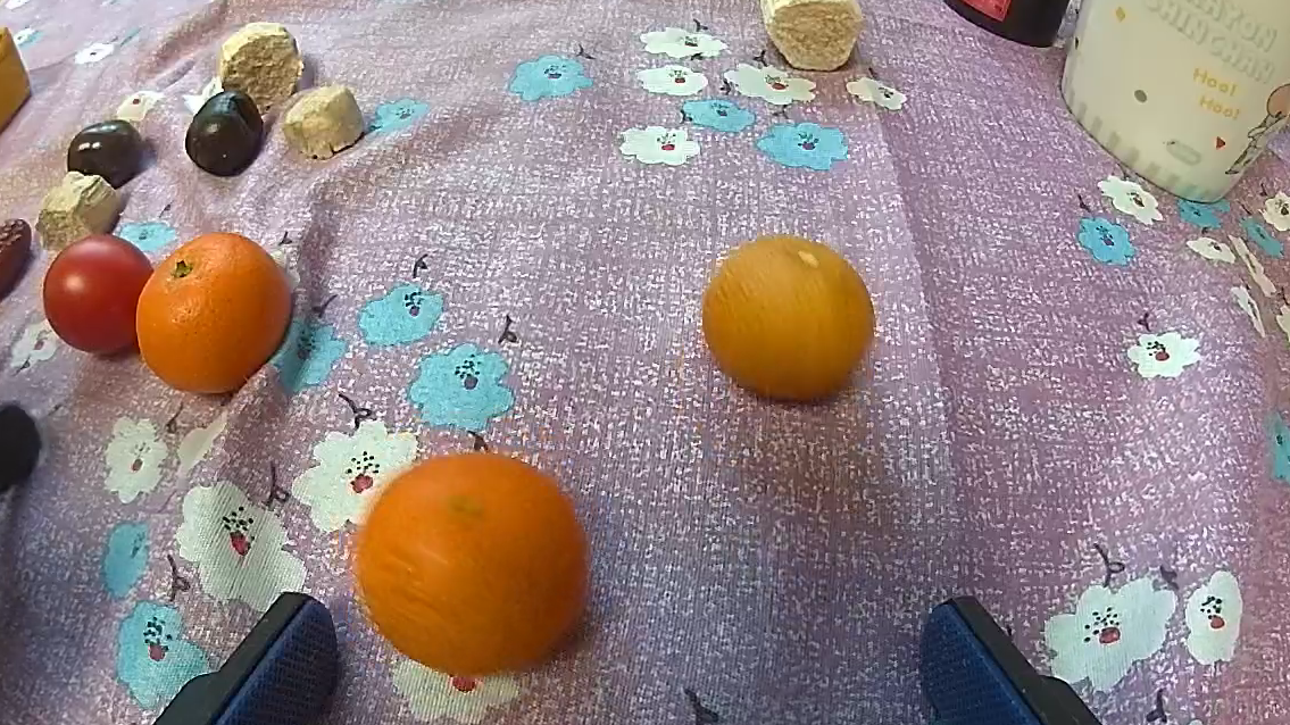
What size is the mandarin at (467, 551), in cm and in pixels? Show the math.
True span ≈ 3.3 cm
Edge pixels: (442, 456), (500, 671)
Span in the image = √((500 - 442)² + (671 - 456)²) = 223 px
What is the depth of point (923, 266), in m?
0.156
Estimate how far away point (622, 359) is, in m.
0.141
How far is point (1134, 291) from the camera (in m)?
0.154
